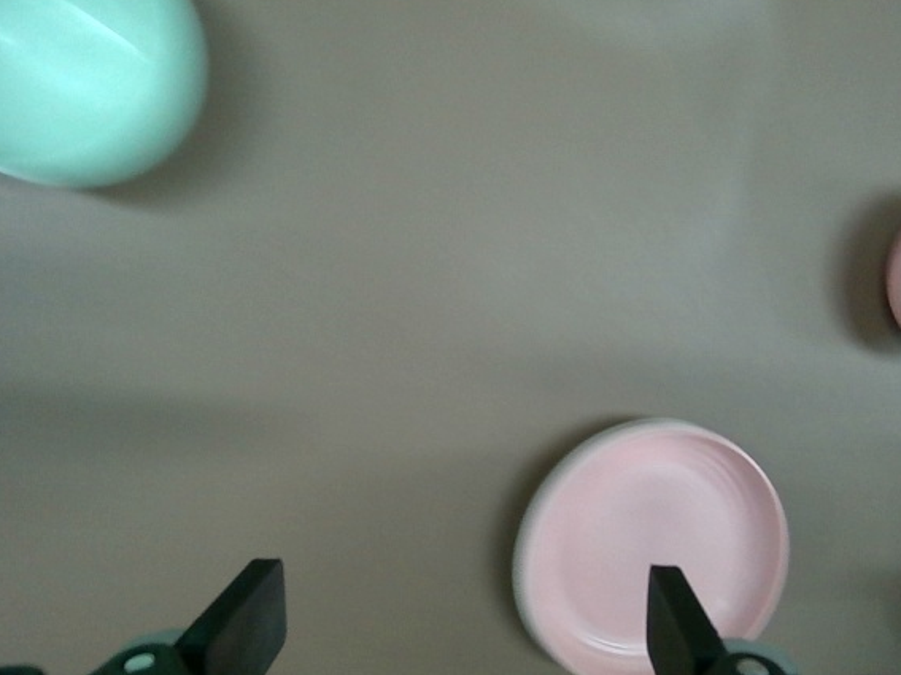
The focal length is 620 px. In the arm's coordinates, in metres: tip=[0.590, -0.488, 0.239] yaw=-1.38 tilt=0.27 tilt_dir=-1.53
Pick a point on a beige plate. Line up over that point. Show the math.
Beige plate: at (533, 536)
Going straight down, the gripper lands at: (388, 415)
Gap right in the picture ≈ 0.090 m
Gap up in the picture ≈ -0.085 m
Picture right, in the arm's axes = (cos(yaw), sin(yaw)) = (cos(-1.38), sin(-1.38)) = (0.190, -0.982)
Picture up, in the arm's axes = (-sin(yaw), cos(yaw)) = (0.982, 0.190)
Move = gap right · picture right + gap up · picture up = 0.090 · (0.190, -0.982) + (-0.085) · (0.982, 0.190) = (-0.066, -0.105) m
Target = tip + move = (0.590, -0.488) + (-0.066, -0.105) = (0.524, -0.593) m
Distance to move = √((-0.066)² + (-0.105)²) = 0.124 m
Lined up before moving (within 0.02 m)? 0.124 ≥ 0.02, so no
